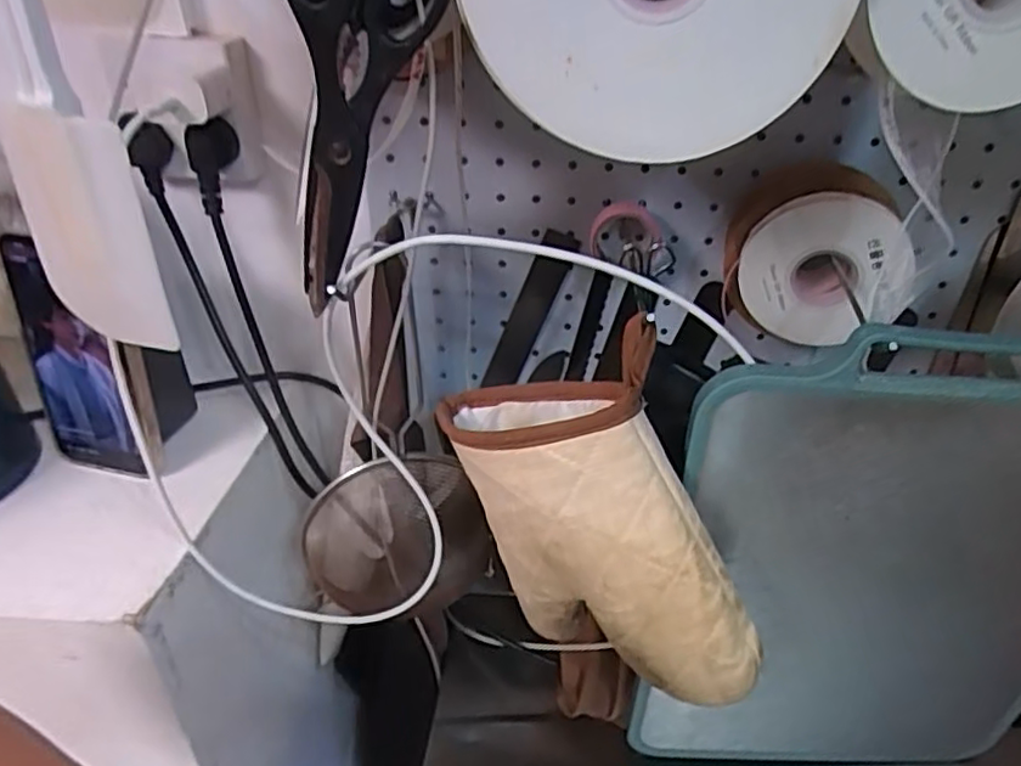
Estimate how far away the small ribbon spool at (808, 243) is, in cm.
46.4
